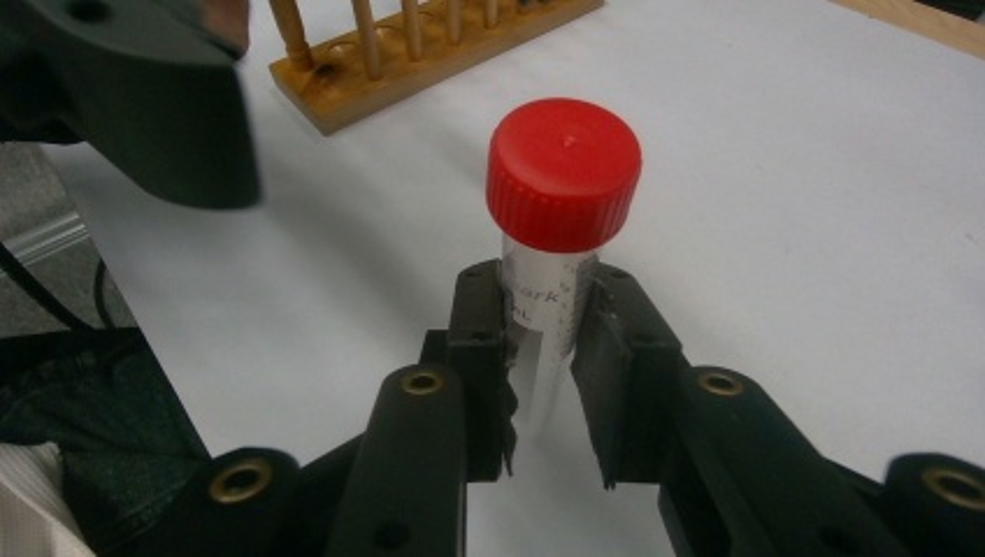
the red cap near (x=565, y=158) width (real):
2 centimetres
